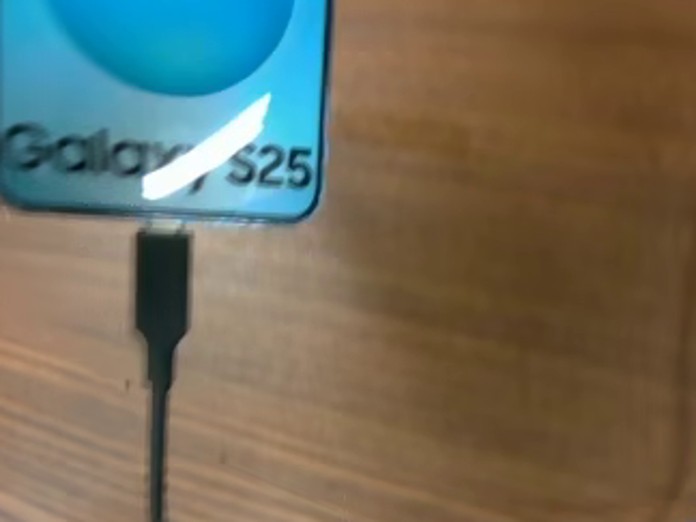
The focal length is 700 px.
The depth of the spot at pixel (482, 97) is 311 millimetres.
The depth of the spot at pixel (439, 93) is 317 millimetres.
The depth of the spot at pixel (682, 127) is 285 millimetres.
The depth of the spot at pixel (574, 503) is 278 millimetres.
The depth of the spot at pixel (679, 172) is 283 millimetres.
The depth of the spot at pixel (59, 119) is 135 millimetres.
